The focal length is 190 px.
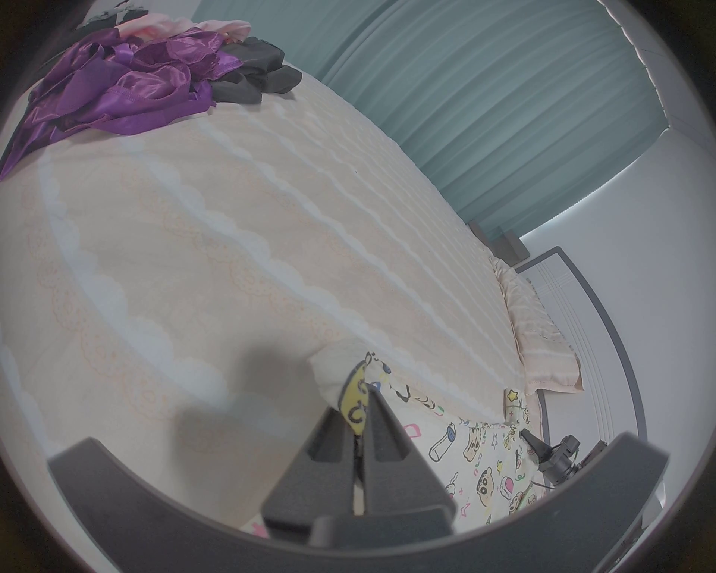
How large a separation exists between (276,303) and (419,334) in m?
0.14

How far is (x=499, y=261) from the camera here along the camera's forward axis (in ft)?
2.75

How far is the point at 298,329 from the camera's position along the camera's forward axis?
0.351ft

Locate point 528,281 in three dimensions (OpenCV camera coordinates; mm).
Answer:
(1093, -36, 973)

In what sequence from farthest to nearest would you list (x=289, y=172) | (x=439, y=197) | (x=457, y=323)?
(x=439, y=197) > (x=457, y=323) > (x=289, y=172)

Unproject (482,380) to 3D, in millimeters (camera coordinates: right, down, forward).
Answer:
(189, 140, 241)

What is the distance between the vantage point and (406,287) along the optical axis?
0.21m

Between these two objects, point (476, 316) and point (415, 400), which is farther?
point (476, 316)

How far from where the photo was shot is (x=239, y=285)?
9.6cm

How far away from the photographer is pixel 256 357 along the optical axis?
0.09 meters

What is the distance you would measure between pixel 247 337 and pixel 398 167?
0.62 m

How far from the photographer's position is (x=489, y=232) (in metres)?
1.32

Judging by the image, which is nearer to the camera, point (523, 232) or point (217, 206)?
point (217, 206)

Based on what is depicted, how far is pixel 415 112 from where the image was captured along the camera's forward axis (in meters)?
0.86

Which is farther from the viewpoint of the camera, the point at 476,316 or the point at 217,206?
the point at 476,316

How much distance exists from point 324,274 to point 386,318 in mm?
65

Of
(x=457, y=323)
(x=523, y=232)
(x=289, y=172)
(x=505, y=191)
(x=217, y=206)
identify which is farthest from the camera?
(x=523, y=232)

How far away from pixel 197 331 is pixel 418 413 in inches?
5.81

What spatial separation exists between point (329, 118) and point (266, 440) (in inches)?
21.76

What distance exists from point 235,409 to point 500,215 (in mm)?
1693

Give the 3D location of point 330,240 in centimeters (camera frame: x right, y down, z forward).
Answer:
(-2.2, -4.0, 16.3)

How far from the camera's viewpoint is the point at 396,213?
294 mm

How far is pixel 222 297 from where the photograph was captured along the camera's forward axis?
0.286 feet
